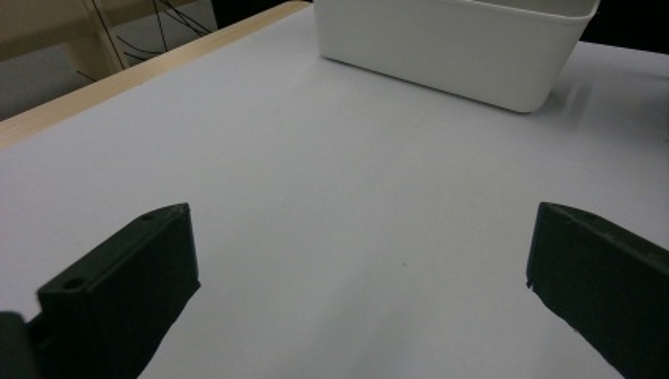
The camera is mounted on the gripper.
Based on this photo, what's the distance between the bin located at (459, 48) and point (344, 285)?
About 256 mm.
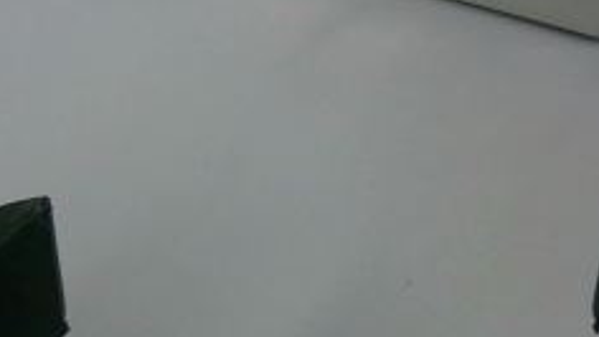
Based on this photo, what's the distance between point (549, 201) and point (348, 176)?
About 93 mm.
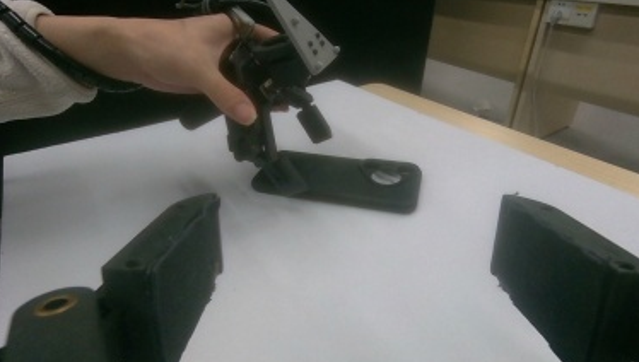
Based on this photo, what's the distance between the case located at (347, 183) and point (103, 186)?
About 252 mm.
